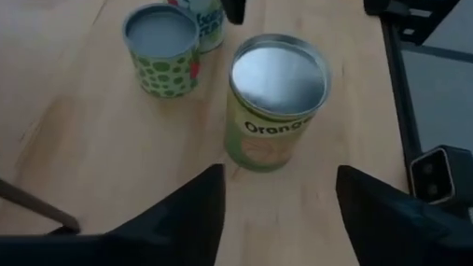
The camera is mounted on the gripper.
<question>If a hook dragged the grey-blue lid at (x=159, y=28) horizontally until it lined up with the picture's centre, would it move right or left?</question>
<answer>right</answer>
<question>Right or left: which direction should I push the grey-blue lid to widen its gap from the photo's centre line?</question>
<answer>left</answer>
